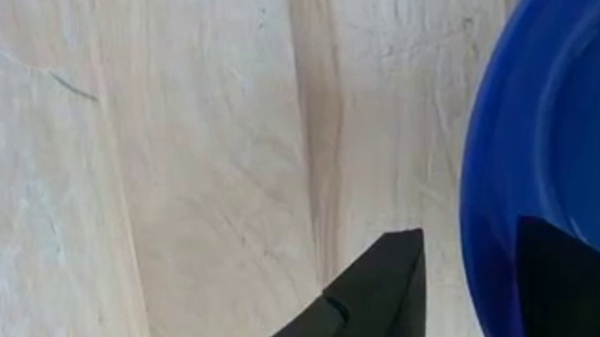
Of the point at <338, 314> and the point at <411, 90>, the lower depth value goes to the point at <338, 314>.
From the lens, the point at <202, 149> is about 16.1 cm away.
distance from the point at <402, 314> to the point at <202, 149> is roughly 9.9 cm
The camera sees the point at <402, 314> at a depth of 7.3 cm.
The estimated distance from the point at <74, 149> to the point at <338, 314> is 11.5 cm.
